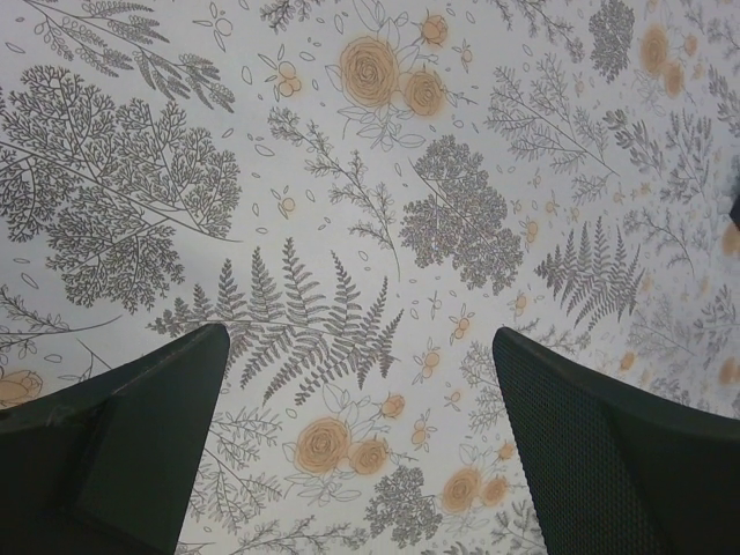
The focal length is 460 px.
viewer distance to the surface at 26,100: 19.3 centimeters
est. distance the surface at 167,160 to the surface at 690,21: 46.8 centimeters
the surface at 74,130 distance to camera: 20.4 centimeters
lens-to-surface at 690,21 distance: 40.5 centimeters
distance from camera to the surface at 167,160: 22.4 centimeters
